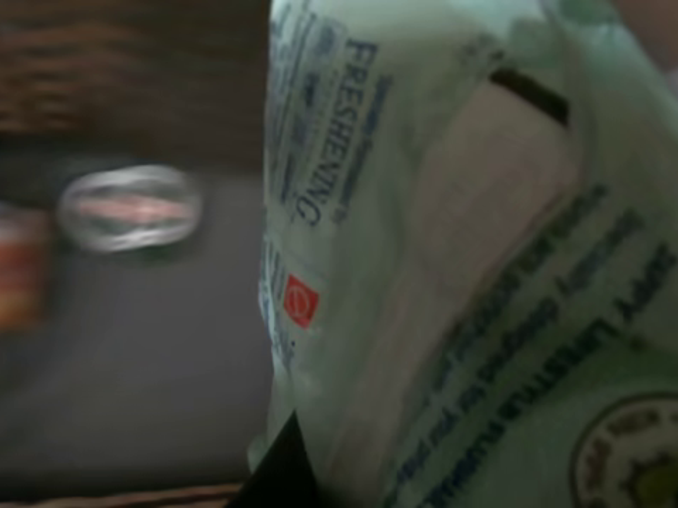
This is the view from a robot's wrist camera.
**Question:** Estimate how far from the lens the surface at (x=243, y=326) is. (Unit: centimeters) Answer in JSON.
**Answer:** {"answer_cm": 35.6}

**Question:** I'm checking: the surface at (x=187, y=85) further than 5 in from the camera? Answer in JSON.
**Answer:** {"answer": true}

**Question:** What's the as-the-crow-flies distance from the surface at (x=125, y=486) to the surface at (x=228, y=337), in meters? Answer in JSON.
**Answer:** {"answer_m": 0.116}

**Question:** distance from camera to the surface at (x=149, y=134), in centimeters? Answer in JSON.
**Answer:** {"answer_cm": 31.4}

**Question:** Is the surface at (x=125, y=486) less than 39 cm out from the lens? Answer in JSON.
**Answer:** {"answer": true}

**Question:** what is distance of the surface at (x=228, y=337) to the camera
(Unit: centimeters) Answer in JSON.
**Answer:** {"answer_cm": 35.1}

